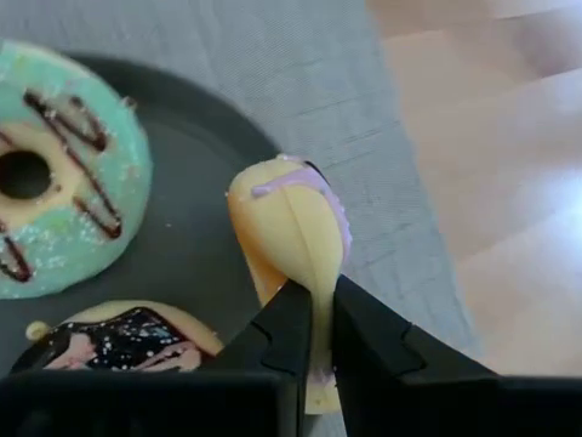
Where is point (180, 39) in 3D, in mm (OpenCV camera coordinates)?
(-52, -84, 182)

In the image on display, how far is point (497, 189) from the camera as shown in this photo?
26.2 centimetres

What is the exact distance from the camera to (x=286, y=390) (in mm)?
42

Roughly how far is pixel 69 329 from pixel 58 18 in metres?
0.129

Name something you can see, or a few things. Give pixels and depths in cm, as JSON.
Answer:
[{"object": "green donut", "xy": [4, 182], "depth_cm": 12.3}, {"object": "chocolate-white donut", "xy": [113, 340], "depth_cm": 12.6}]

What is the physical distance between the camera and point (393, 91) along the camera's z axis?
0.233 metres

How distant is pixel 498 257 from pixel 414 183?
7.9cm

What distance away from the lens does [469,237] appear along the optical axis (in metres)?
0.247

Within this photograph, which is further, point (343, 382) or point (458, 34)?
point (458, 34)

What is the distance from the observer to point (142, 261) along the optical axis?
159 mm

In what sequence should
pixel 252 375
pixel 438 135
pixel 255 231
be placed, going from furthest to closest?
pixel 438 135 > pixel 255 231 > pixel 252 375

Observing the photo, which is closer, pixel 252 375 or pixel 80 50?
pixel 252 375

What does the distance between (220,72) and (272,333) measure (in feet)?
0.503

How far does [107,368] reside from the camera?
123 millimetres

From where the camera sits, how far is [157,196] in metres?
0.163

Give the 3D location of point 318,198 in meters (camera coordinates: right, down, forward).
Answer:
(0.007, -0.005, 0.103)

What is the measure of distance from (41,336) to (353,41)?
0.684ft

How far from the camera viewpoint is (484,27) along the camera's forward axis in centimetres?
27.4
